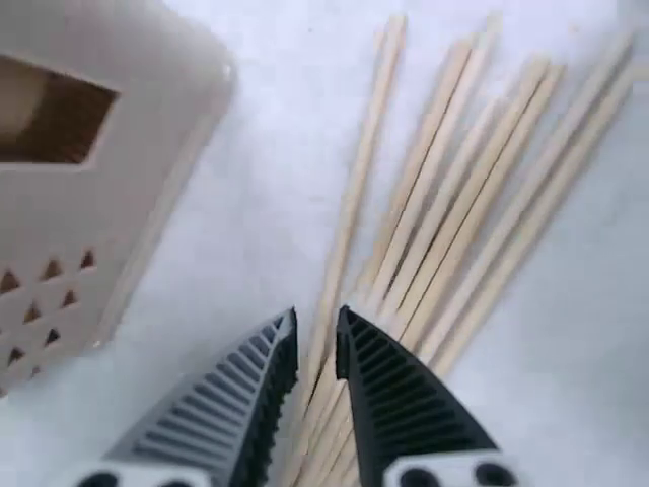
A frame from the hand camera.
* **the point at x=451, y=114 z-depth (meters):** 0.158
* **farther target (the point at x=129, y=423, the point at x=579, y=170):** point at x=129, y=423
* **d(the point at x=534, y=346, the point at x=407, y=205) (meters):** 0.069
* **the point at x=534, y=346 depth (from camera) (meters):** 0.167
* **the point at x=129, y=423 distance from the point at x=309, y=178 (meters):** 0.133
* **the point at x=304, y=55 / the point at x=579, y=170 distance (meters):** 0.102
